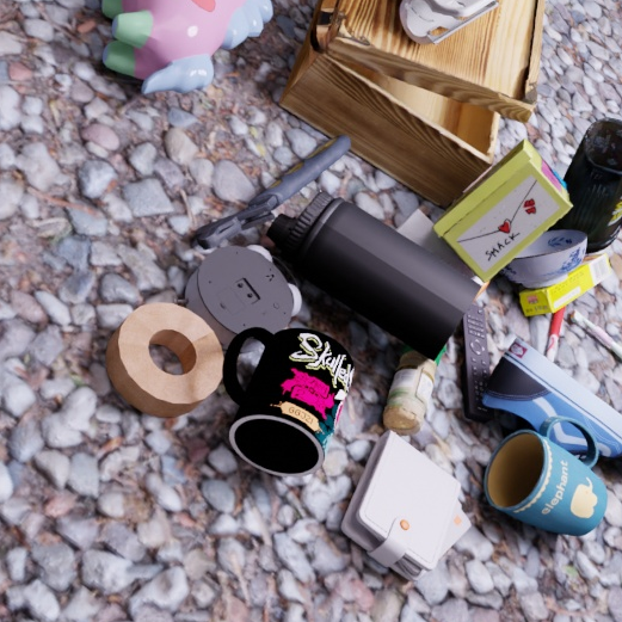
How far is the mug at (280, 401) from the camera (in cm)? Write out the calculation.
Endpoints: (288, 328), (287, 476)
Actual size ≈ 12.5 cm
Size in pixels = √((288 − 287)² + (476 − 328)²) = 148 px
Focal length ≈ 1100 px
Distance from the camera = focal length × actual size / size in pixels = 1100 × 12.5 / 148 = 92.9 cm
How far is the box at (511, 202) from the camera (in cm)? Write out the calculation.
Endpoints: (456, 253), (551, 170)
Actual size ≈ 13.2 cm
Size in pixels = √((551 − 456)² + (253 − 170)²) = 126 px
Distance from the camera = focal length × actual size / size in pixels = 1100 × 13.2 / 126 = 115.2 cm
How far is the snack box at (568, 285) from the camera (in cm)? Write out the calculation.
Endpoints: (522, 310), (609, 263)
Actual size ≈ 11.7 cm
Size in pixels = √((609 − 522)² + (310 − 263)²) = 99 px
Distance from the camera = focal length × actual size / size in pixels = 1100 × 11.7 / 99 = 130.0 cm
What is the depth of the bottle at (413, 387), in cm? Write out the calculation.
Endpoints: (422, 355), (399, 435)
Actual size ≈ 8.0 cm
Size in pixels = √((422 − 399)² + (435 − 355)²) = 83 px
Distance from the camera = focal length × actual size / size in pixels = 1100 × 8.0 / 83 = 106.0 cm
